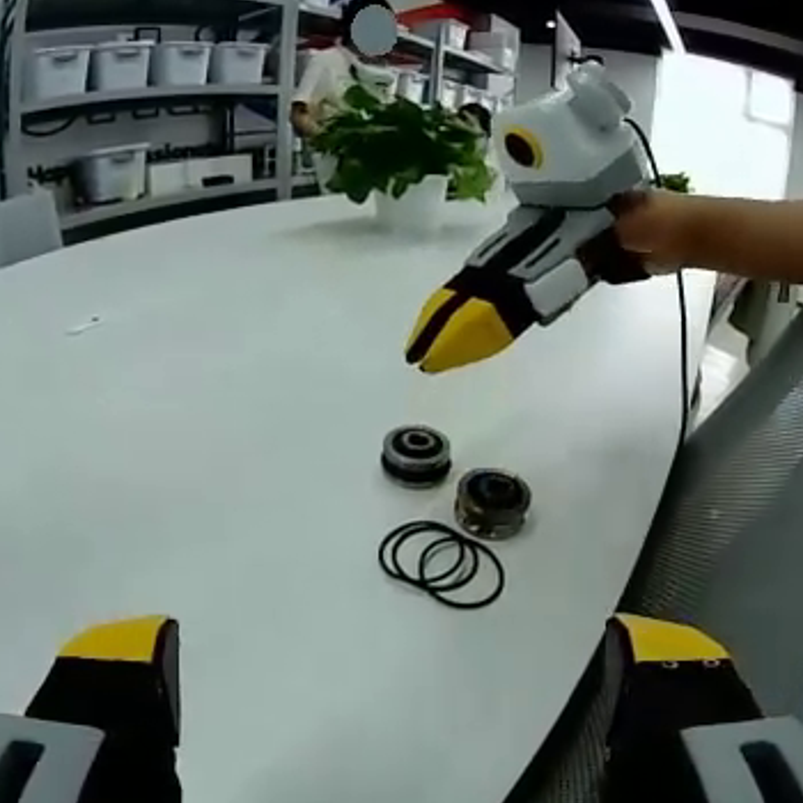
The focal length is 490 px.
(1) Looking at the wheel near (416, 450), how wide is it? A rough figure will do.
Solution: 41 millimetres.
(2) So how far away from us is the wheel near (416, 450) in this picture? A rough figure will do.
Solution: 288 millimetres.
